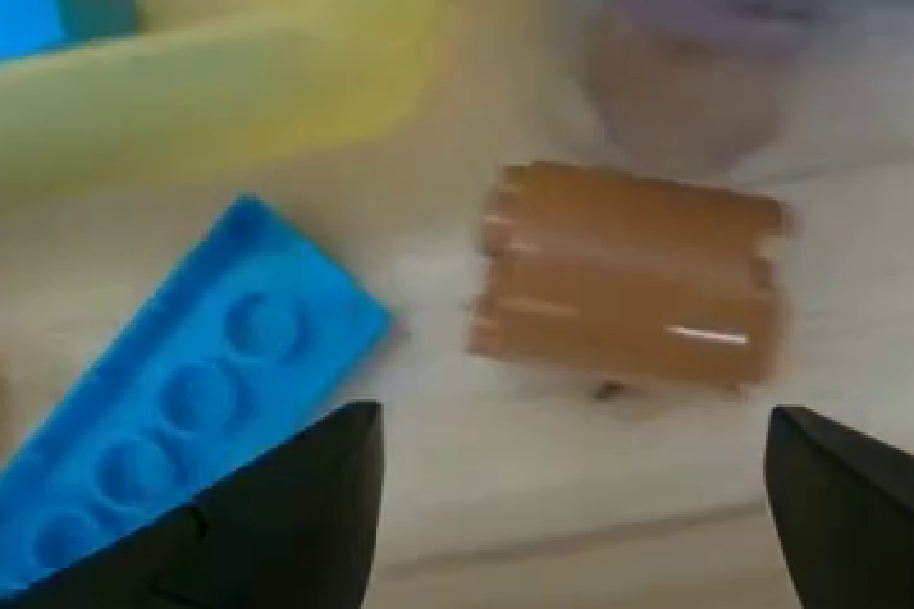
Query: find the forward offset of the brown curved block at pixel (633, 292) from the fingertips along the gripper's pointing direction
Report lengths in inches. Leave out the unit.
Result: 0.5
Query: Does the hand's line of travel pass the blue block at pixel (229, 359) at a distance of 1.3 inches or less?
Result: Nope
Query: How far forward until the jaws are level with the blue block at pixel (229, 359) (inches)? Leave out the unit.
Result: 1.1
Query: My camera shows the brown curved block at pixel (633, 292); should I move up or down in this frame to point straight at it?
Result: up
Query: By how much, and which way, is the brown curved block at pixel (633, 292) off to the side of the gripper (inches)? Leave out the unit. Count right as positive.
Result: 0.3
